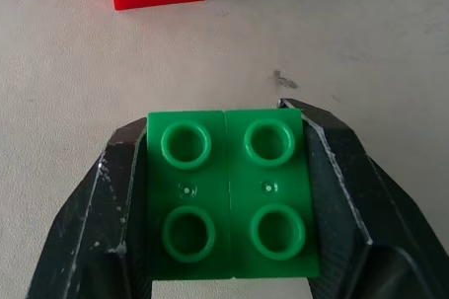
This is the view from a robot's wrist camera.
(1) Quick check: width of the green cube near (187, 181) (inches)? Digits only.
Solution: 0.6
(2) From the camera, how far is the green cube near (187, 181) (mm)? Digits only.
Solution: 78
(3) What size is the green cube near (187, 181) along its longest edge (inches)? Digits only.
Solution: 1.3
